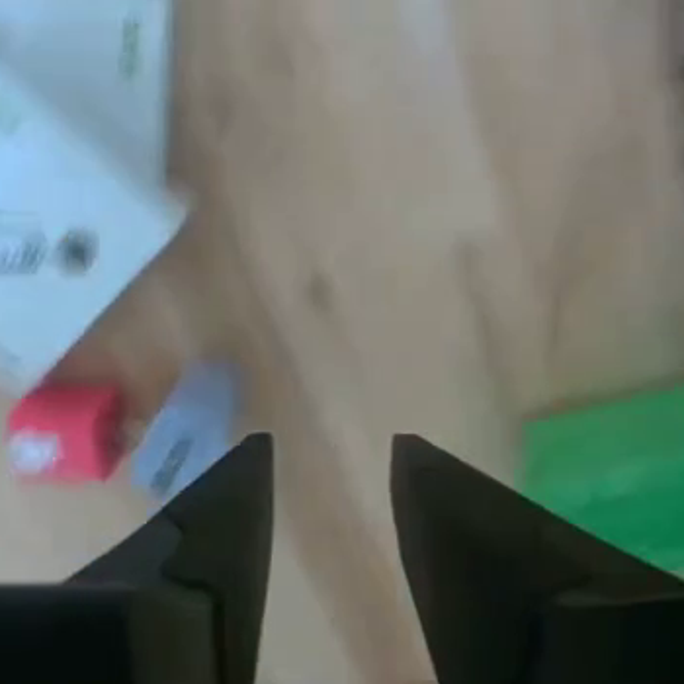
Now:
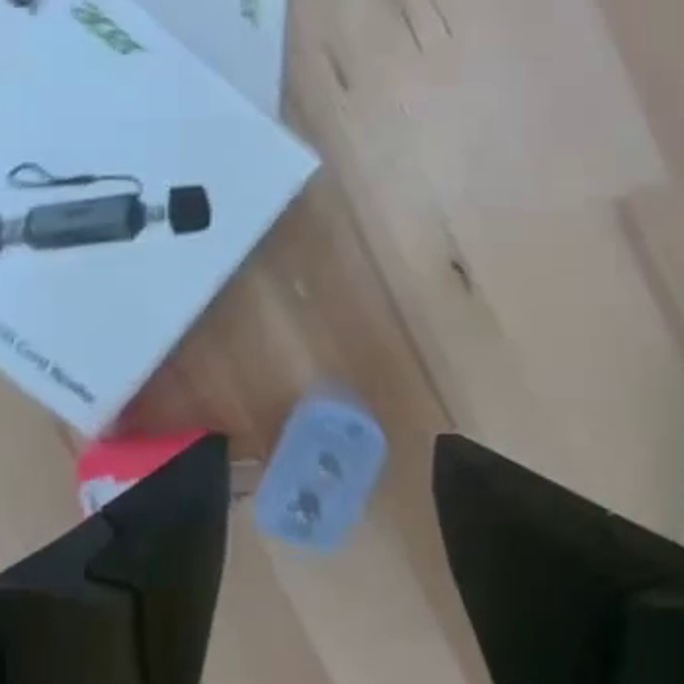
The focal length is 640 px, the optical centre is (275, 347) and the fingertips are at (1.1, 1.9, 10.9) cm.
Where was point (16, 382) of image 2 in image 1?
out of view
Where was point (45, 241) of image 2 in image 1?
out of view
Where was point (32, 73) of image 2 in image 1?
out of view
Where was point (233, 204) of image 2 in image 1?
[113, 248]
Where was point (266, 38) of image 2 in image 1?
[143, 100]
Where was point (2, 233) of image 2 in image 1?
out of view
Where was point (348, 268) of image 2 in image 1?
[227, 281]
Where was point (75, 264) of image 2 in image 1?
out of view
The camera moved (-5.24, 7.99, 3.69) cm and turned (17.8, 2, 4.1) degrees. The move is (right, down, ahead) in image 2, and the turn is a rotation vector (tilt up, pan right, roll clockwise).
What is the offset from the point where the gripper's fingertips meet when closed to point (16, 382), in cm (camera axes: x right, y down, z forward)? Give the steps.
Same point in image 1: out of view, so can't triangulate
Depth by eye ≈ 20.3 cm
Right of the camera = (x − centre x) × depth ÷ focal length = (16 − 275) × 20.3 ÷ 640 = -8.2 cm
Down from the camera = (y − centre y) × depth ÷ focal length = (382 − 347) × 20.3 ÷ 640 = 1.1 cm
Offset = (right, down, depth) − fingertips = (-8.2, 1.1, 20.3) − (1.1, 1.9, 10.9) = (-9.3, -0.8, 9.4) cm
Between the fingers? no
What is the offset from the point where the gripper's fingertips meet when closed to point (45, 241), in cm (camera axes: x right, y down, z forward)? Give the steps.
Same point in image 1: out of view, so can't triangulate
Depth by eye ≈ 18.7 cm
Right of the camera = (x − centre x) × depth ÷ focal length = (45 − 275) × 18.7 ÷ 640 = -6.7 cm
Down from the camera = (y − centre y) × depth ÷ focal length = (241 − 347) × 18.7 ÷ 640 = -3.1 cm
Offset = (right, down, depth) − fingertips = (-6.7, -3.1, 18.7) − (1.1, 1.9, 10.9) = (-7.8, -5.0, 7.8) cm
Between the fingers? no
